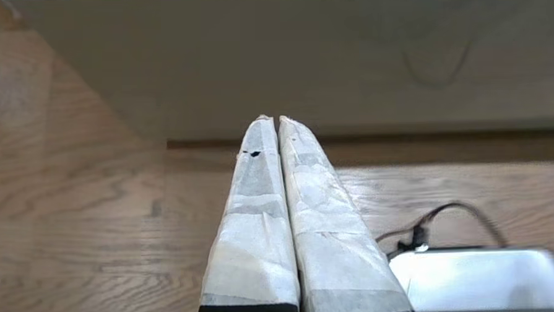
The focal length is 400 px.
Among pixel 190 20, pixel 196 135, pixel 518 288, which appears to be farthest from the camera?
pixel 196 135

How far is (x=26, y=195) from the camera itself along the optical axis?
35.71 inches

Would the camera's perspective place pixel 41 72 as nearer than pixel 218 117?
No

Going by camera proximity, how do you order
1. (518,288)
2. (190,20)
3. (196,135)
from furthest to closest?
(196,135) → (518,288) → (190,20)

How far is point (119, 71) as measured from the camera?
52.7 cm

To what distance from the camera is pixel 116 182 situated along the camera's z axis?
925 mm

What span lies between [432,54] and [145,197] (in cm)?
67.6

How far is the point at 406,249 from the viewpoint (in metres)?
0.715

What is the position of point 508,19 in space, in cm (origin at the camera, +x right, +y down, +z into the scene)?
(25.4, -15.1, 46.6)

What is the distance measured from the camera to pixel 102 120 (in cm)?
96.0

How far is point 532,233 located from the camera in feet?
3.091

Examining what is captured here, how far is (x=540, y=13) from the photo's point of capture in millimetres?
456

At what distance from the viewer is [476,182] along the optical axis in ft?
3.173

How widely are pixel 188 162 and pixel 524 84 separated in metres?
0.673

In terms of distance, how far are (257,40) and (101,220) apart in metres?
0.644

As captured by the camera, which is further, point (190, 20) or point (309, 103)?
point (309, 103)

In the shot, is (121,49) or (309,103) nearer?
(121,49)

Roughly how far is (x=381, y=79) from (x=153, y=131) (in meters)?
0.466

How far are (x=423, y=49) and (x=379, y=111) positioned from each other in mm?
240

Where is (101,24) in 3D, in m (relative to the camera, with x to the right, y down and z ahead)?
(-0.190, -0.142, 0.415)

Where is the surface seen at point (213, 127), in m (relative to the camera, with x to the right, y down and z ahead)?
(-0.131, -0.058, 0.802)

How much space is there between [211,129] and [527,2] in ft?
1.819

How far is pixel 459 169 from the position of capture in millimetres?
973
